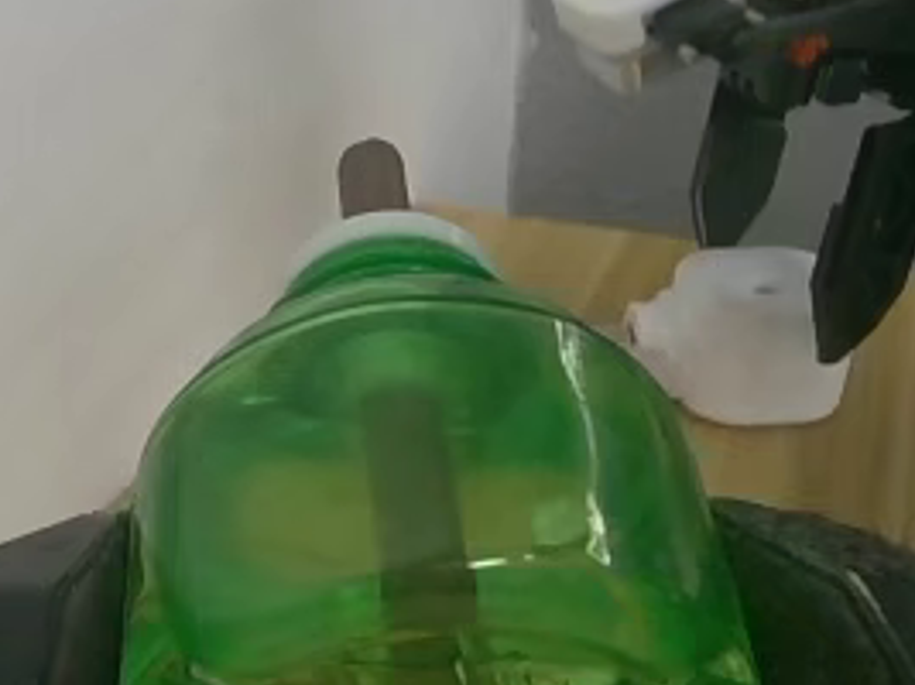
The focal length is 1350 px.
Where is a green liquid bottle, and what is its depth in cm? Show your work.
Pixel: (436, 666)
Edges: (135, 563), (721, 563)
Apparent span = 721 - 135 = 586 px
Actual span ≈ 3.7 cm
Depth = focal length × actual span / apparent span = 1350 × 3.7 / 586 = 8.5 cm
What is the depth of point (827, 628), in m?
0.08
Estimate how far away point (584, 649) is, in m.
0.08
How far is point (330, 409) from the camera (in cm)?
8.8
